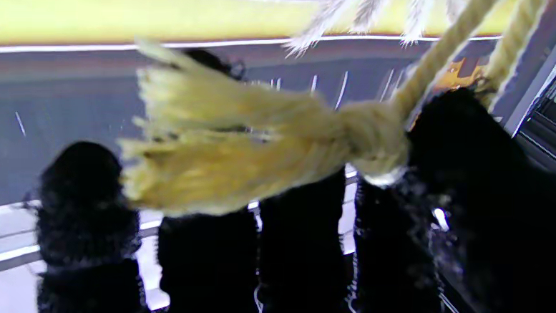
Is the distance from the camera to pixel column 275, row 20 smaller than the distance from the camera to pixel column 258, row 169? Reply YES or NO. NO
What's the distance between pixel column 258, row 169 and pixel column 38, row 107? ~44.8cm
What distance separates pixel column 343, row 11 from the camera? ~57.0cm
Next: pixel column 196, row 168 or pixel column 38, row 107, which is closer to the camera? pixel column 196, row 168
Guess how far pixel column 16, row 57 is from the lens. ~40.1cm
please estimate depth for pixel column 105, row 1 ~41.4cm
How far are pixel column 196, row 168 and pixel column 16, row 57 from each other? ~42.2cm
